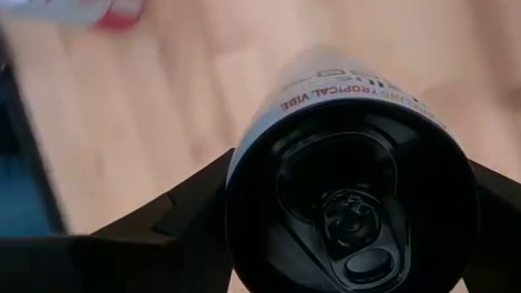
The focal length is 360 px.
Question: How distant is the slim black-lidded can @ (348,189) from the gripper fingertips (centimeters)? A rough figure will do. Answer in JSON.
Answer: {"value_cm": 3}

